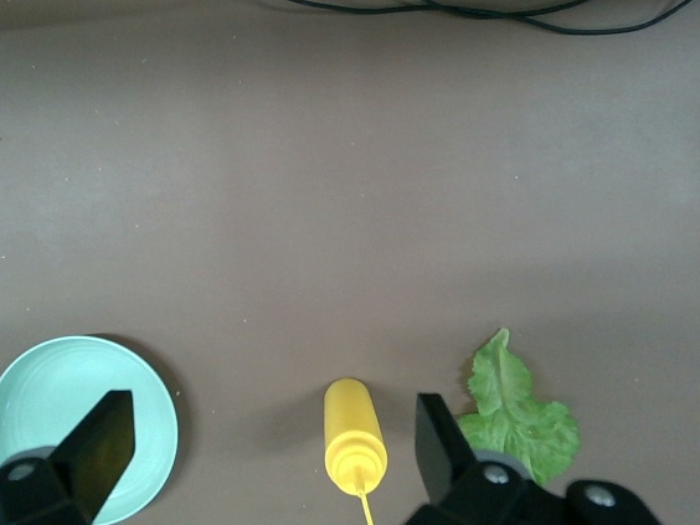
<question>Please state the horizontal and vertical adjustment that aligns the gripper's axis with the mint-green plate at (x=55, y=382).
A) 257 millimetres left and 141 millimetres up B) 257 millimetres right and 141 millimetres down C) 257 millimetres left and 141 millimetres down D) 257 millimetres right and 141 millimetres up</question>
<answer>C</answer>
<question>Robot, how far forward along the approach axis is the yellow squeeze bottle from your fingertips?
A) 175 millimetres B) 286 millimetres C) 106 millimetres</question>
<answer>A</answer>
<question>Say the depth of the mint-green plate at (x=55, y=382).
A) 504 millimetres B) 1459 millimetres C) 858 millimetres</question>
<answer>A</answer>
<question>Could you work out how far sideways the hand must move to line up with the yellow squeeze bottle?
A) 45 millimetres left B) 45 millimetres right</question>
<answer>B</answer>
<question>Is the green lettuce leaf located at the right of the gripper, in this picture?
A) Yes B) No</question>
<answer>A</answer>
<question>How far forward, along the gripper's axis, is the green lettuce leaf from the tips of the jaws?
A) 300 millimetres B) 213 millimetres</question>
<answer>A</answer>
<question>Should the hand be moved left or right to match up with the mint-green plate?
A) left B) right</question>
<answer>A</answer>
